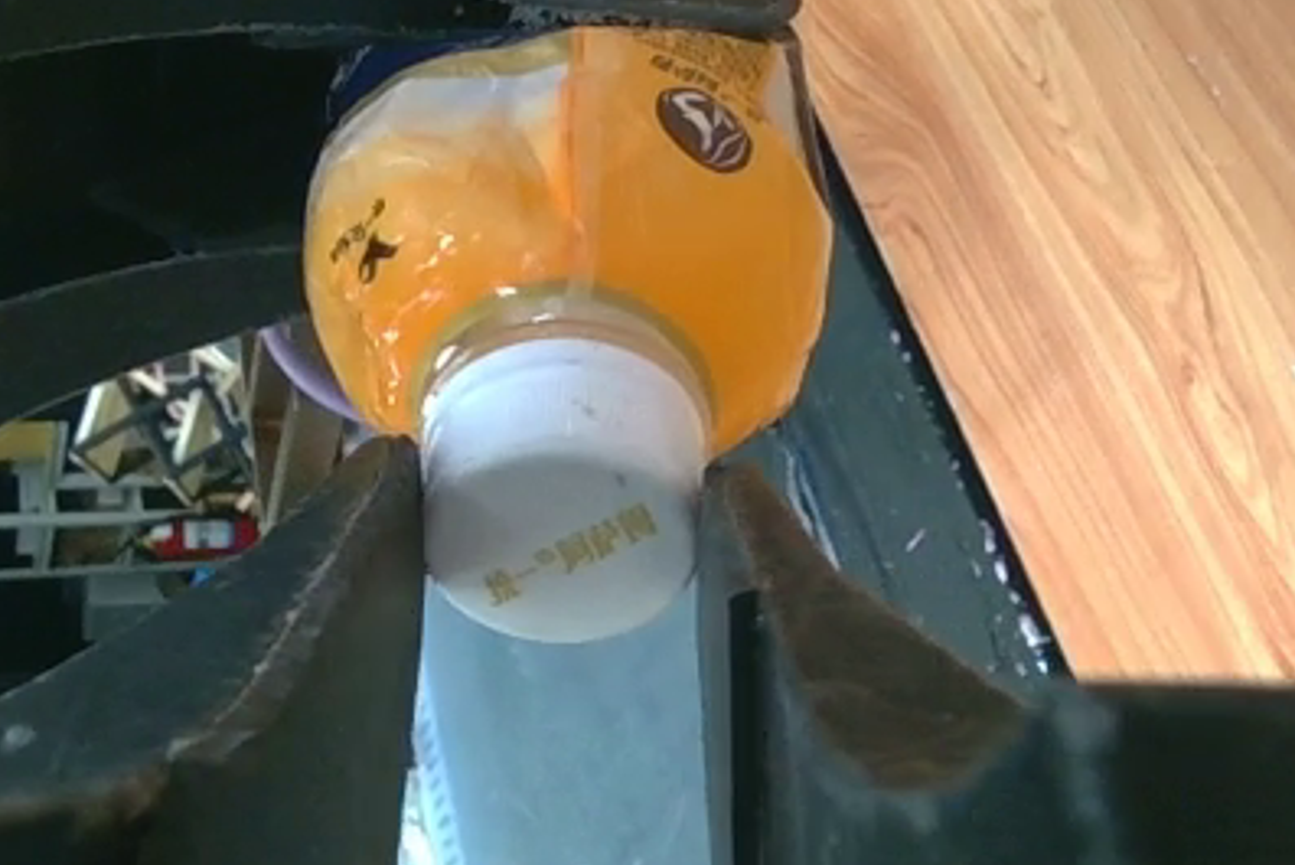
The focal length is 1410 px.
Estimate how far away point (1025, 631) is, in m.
0.362
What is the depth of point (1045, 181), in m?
0.360
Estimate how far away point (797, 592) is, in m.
0.101
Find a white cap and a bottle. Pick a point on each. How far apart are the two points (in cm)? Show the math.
White cap: pixel (559, 425), depth ≈ 13.7 cm
Bottle: pixel (569, 233), depth ≈ 15.3 cm
Offset across the image ≈ 2.0 cm
Depth offset = 15.3 − 13.7 = 1.6 cm
Total distance = √(offset across the image² + depth offset²) = √(2.0² + 1.6²) = 2.6 cm
